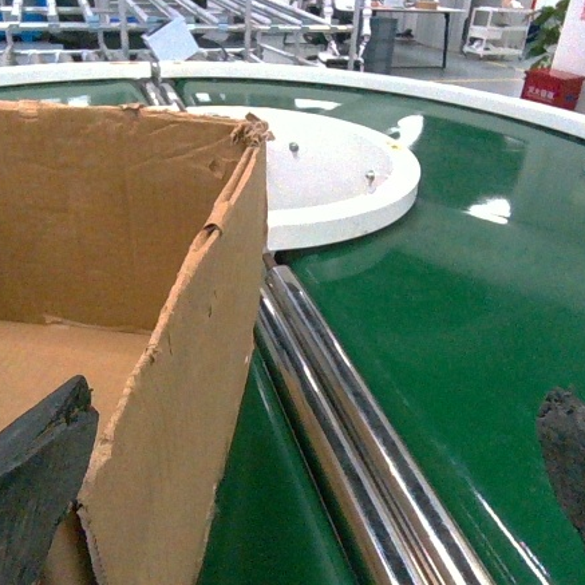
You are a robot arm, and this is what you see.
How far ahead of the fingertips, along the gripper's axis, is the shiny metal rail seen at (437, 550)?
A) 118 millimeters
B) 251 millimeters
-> A
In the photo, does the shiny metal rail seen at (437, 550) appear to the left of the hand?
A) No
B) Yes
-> A
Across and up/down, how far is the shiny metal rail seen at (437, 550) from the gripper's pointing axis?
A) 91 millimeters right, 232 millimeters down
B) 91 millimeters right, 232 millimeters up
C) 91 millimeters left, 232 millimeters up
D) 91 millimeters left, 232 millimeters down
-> A
